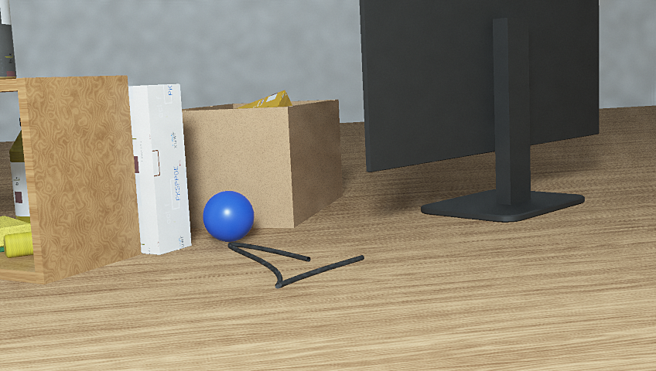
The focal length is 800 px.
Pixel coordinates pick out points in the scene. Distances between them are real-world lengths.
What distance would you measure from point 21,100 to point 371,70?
0.405 m

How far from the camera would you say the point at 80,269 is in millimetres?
901

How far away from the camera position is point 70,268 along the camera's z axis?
0.888 metres

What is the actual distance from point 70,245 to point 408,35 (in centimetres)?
49.0

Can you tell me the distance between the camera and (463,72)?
43.74 inches

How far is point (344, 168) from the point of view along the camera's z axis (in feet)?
6.012

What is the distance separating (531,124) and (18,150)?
798 mm

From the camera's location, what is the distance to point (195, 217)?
3.788 feet

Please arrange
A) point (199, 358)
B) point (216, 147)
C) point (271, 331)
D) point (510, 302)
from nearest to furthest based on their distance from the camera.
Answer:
point (199, 358), point (271, 331), point (510, 302), point (216, 147)

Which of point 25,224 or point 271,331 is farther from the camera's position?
point 25,224

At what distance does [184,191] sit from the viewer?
1011 mm

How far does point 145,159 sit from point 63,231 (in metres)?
0.140

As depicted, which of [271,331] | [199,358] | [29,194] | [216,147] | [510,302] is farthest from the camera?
[216,147]

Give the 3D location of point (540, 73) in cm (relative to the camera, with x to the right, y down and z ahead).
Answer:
(33.4, -17.7, 125.1)

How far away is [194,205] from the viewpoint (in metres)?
1.152

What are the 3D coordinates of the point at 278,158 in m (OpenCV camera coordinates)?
(-0.070, -0.038, 1.111)

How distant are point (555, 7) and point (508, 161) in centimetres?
29.1

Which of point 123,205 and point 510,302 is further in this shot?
point 123,205

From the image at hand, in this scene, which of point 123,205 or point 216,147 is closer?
point 123,205

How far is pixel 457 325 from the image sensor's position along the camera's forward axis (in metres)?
0.651

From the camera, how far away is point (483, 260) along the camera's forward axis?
869 millimetres

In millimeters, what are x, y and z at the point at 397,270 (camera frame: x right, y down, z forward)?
(74, 90, 846)

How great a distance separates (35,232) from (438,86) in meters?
0.543
